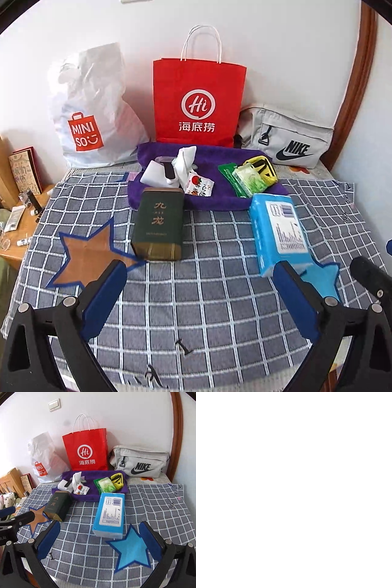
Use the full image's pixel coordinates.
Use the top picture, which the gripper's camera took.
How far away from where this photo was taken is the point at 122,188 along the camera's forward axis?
423 mm

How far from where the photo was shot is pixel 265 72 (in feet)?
1.568

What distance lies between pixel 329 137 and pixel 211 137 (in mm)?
426

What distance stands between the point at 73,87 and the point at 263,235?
48.0 cm

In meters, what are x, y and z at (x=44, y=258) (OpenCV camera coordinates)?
(-0.301, 0.115, 0.263)

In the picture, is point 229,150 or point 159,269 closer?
point 159,269

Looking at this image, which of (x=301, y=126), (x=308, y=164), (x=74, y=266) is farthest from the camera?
(x=308, y=164)

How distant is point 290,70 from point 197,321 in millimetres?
726

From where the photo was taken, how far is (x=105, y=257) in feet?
0.968

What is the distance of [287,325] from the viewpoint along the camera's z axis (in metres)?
0.227

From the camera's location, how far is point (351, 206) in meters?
0.453

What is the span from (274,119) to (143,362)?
625mm

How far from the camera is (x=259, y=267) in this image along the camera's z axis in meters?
0.308

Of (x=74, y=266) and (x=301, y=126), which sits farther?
(x=301, y=126)

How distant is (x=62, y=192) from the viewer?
1.282 feet

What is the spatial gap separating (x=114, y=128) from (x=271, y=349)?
525 millimetres

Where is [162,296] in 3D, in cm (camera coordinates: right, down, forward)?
(-5.3, 15.6, 25.8)

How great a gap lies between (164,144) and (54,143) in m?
0.466

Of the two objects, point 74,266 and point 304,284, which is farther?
point 74,266

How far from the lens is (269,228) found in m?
0.303

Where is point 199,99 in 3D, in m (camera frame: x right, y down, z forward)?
(0.008, -0.245, 0.428)

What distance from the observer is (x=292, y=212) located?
1.094 ft

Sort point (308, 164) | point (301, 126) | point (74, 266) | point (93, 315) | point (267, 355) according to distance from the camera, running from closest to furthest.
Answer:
point (93, 315) → point (267, 355) → point (74, 266) → point (301, 126) → point (308, 164)
